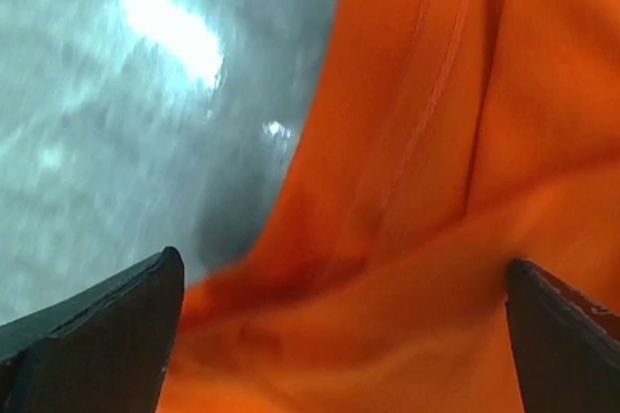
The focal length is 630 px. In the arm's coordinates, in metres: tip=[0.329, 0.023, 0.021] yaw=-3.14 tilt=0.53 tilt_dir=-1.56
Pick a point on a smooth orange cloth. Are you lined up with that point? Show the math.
Smooth orange cloth: pixel (603, 71)
Spot straight below the gripper: (343, 266)
Error right in the picture ≈ 0.054 m
Error up in the picture ≈ 0.048 m
Picture right, in the arm's axes = (cos(yaw), sin(yaw)) = (cos(-3.14), sin(-3.14)) = (-1.000, -0.002)
Picture up, in the arm's axes = (-sin(yaw), cos(yaw)) = (0.002, -1.000)
Move = error right * picture right + error up * picture up = 0.054 * (-1.000, -0.002) + 0.048 * (0.002, -1.000) = (-0.054, -0.048) m
Target = tip + move = (0.329, 0.023) + (-0.054, -0.048) = (0.275, -0.025) m
Distance to move = sqrt((-0.054)^2 + (-0.048)^2) = 0.072 m
Lined up (within 0.02 m)? 0.072 >= 0.02, so no
